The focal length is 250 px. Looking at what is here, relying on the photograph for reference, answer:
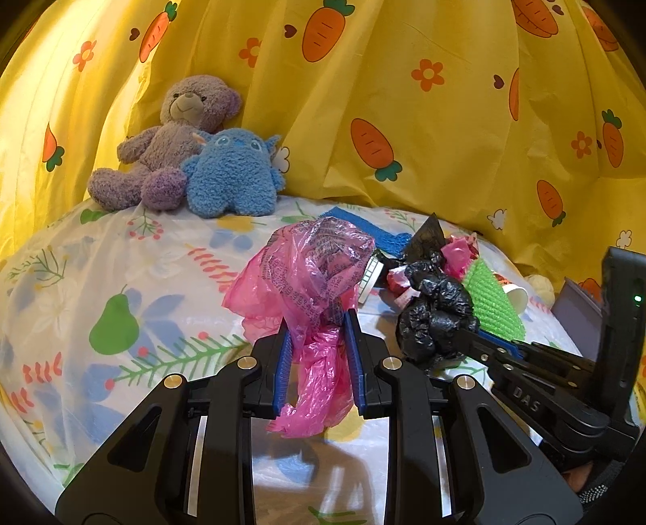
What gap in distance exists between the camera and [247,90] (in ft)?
1.525

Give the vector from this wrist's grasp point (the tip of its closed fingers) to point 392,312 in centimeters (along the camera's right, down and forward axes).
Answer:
(8.6, 2.9, 14.4)

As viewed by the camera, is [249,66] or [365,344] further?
[249,66]

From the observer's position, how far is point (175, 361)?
16.3 cm

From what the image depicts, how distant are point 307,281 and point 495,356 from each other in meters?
0.127

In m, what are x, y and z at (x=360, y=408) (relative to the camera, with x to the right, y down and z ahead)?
(0.012, 0.045, 0.063)

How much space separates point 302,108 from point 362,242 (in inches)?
16.33

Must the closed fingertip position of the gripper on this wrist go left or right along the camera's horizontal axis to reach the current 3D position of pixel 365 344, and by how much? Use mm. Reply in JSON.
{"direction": "right", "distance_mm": 17}

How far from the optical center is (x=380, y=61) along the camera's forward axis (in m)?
0.395

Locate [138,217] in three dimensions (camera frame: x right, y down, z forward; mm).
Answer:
(-301, -67, 324)

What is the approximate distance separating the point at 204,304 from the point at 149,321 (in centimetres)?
6.2

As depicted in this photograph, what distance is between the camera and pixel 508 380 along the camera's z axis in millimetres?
92

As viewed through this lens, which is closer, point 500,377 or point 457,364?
point 500,377

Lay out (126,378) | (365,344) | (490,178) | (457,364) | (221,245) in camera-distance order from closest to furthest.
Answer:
1. (365,344)
2. (126,378)
3. (457,364)
4. (221,245)
5. (490,178)

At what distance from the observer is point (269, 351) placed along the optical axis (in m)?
0.085

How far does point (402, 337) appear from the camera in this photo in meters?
0.192

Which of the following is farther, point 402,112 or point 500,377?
point 402,112

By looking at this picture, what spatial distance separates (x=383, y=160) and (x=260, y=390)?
559 mm

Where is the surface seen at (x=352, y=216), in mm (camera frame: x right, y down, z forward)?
(63, -80, 468)

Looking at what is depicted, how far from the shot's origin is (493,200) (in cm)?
44.4

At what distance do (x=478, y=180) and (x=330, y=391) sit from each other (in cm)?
53.3

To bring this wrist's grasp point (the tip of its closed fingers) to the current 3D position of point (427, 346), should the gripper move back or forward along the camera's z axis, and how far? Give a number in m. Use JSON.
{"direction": "forward", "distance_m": 0.046}

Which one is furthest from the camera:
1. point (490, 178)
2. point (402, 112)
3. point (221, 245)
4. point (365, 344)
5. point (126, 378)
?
point (402, 112)

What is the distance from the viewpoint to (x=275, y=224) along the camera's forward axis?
409 mm

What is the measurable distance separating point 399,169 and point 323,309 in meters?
0.519

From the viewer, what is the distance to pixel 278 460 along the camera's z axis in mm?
118

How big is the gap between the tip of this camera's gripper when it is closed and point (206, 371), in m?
0.110
